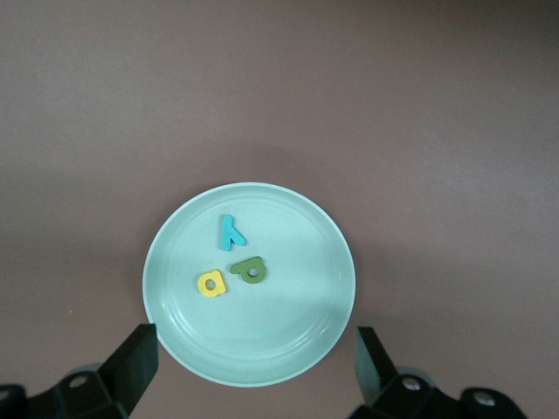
How broad is the blue plate?
A. 48 mm B. 24 mm C. 198 mm D. 98 mm

C. 198 mm

